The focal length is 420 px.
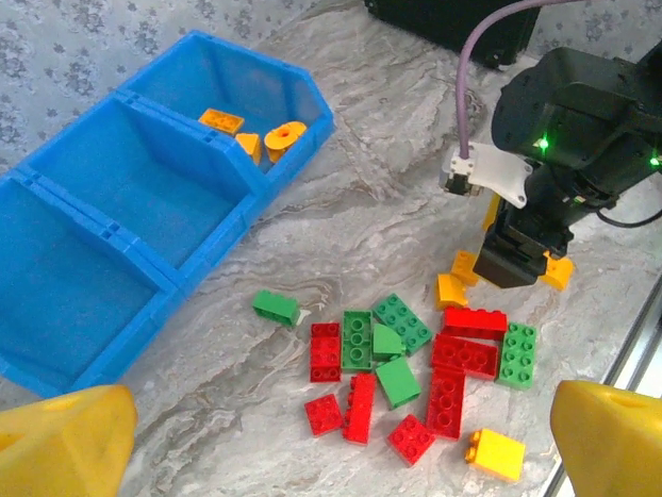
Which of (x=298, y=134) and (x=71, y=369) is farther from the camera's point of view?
(x=298, y=134)

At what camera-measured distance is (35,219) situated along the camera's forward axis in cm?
51.6

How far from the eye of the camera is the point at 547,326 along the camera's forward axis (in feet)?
1.492

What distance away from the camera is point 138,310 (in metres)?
0.495

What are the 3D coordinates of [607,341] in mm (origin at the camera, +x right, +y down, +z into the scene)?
(297, 100, 441)

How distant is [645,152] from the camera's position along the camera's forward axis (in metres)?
0.276

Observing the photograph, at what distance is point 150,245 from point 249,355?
207mm

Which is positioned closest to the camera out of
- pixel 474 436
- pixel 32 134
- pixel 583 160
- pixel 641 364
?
pixel 583 160

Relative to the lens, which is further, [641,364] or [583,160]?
[641,364]

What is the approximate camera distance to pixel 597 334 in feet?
1.463

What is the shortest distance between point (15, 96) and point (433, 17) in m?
0.621

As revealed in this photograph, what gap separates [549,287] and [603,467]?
0.451m

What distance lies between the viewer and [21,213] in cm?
49.9

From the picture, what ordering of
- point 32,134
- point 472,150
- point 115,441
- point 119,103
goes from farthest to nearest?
point 32,134 > point 119,103 > point 472,150 > point 115,441

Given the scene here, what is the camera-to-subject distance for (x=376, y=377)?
0.427m

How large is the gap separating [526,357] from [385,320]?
146mm

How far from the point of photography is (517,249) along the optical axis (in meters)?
0.366

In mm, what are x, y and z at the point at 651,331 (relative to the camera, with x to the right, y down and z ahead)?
(349, 90, 445)

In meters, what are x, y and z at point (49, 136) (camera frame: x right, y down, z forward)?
(-0.400, -0.159, 0.592)

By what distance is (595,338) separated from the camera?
1.455 ft

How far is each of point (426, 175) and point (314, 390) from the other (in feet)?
1.057

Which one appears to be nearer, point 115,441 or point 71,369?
point 115,441

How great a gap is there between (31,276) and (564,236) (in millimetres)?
612
